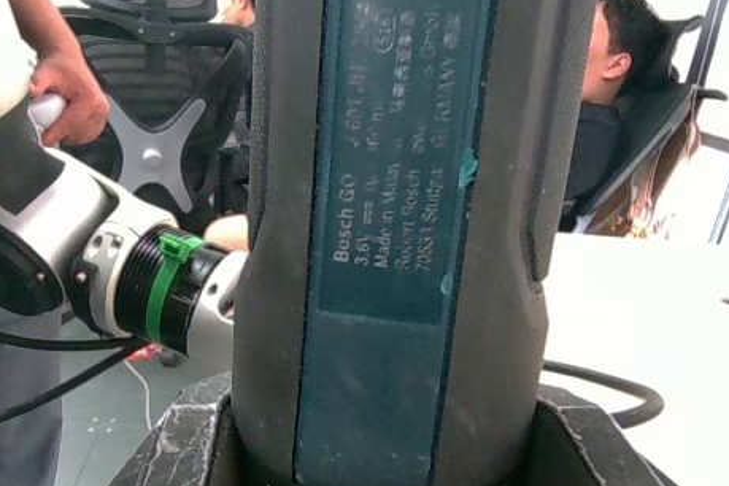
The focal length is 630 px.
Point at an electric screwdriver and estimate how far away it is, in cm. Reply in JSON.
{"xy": [418, 67], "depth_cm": 5.9}
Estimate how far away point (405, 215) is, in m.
0.062
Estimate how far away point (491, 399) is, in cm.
6.9
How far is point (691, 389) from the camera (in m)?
0.415
